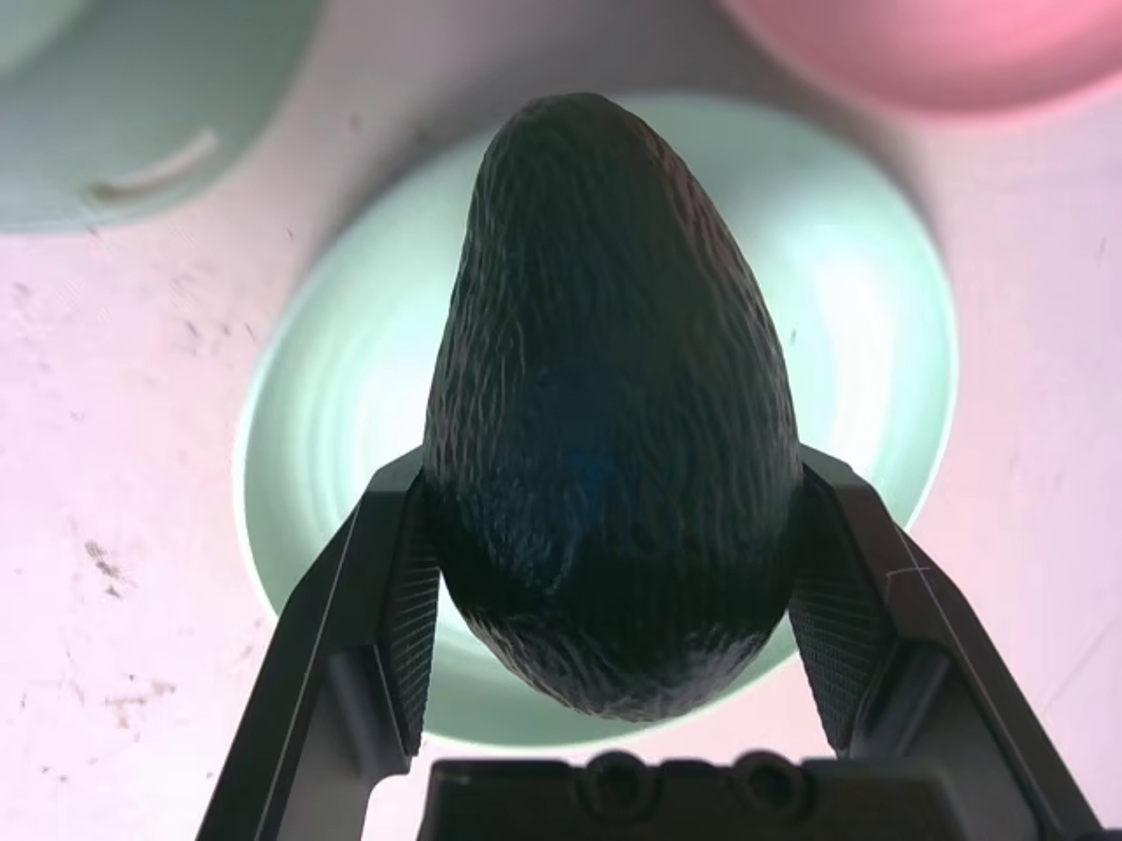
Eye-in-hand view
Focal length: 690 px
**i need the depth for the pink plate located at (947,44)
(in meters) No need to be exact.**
0.15 m.

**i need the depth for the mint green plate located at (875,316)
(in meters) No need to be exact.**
0.18 m.

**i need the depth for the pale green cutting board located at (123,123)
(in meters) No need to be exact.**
0.13 m.

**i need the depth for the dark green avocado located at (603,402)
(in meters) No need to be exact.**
0.08 m.

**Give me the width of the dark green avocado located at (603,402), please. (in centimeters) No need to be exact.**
5 cm.

